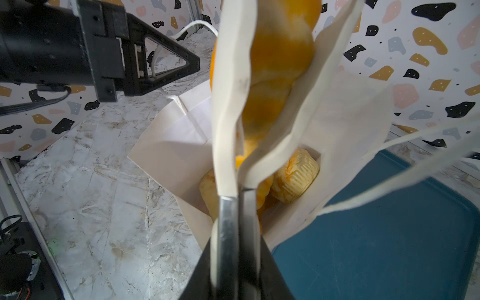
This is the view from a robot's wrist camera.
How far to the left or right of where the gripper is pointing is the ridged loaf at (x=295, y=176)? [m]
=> Should be 0.075 m to the right.
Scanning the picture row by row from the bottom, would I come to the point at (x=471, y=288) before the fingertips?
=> Yes.
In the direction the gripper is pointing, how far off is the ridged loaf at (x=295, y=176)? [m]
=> The ridged loaf at (x=295, y=176) is 0.107 m ahead.
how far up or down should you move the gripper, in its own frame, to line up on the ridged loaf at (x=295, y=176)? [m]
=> Move the gripper 0.034 m down.
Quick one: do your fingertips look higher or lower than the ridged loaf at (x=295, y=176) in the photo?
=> The fingertips are lower in the photo.
